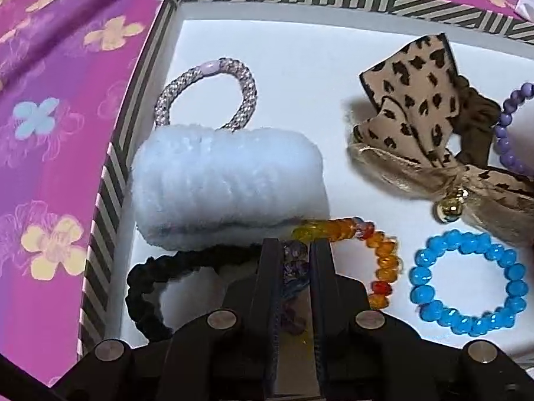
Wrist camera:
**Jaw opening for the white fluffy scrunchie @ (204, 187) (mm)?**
46 millimeters

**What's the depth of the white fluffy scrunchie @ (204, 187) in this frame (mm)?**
132 millimeters

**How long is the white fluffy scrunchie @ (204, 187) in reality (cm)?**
7.8 centimeters

